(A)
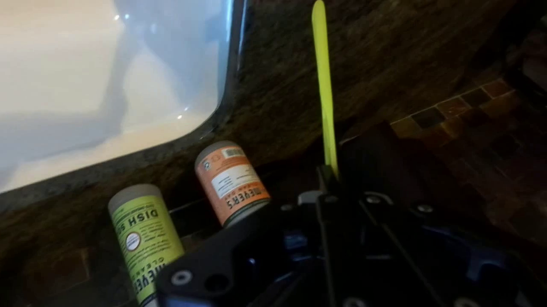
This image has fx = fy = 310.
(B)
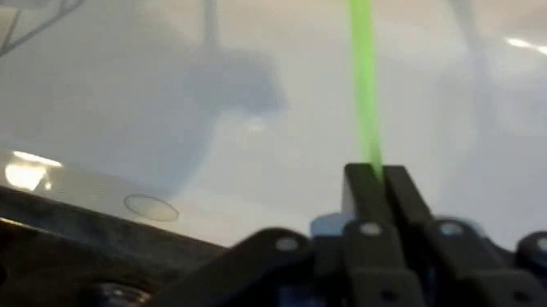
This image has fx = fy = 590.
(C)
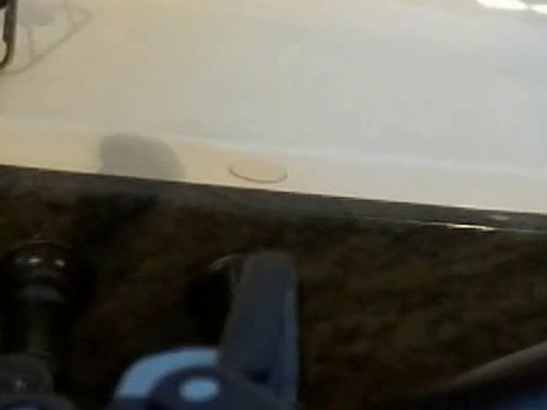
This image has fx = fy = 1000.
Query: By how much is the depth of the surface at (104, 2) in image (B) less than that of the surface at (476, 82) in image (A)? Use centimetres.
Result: 41.8 cm.
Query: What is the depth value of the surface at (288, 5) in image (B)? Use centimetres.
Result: 41.6 cm.
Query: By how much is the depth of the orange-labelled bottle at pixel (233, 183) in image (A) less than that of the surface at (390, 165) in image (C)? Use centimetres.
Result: 16.7 cm.
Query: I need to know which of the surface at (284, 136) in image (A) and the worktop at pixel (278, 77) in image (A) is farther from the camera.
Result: The surface at (284, 136) in image (A).
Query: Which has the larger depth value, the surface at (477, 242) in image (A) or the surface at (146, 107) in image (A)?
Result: The surface at (146, 107) in image (A).
